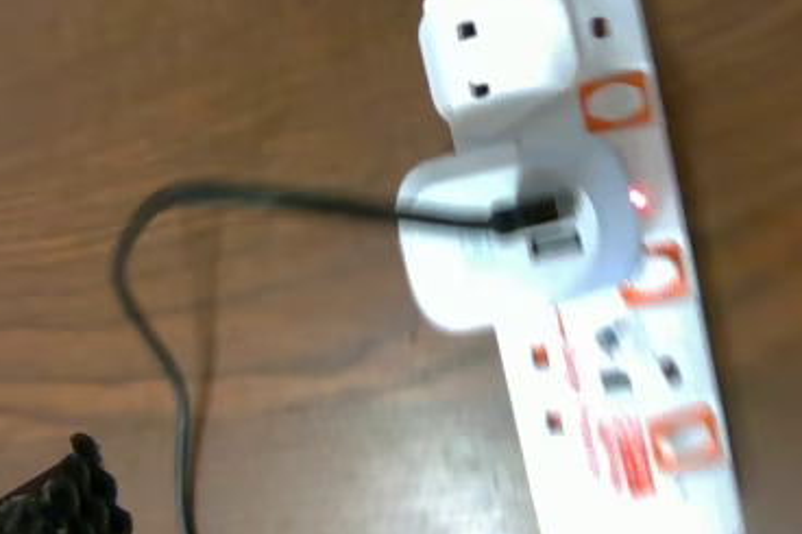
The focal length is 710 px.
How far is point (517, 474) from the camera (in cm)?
26.4
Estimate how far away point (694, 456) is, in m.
0.224
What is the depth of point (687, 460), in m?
0.224
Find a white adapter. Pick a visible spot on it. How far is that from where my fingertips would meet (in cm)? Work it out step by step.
Where the fingertips would meet: pixel (445, 492), depth ≈ 9.5 cm
White adapter: pixel (580, 286), depth ≈ 19.5 cm
Forward = object depth - fingertip depth = 19.5 - 9.5 = 10.0 cm
Right of the fingertips ≈ 3.7 cm
Down from the fingertips ≈ -2.0 cm
Distance = sqrt(forward^2 + right^2 + down^2) = sqrt(10.0^2 + 3.7^2 + (-2.0)^2) = 10.8 cm
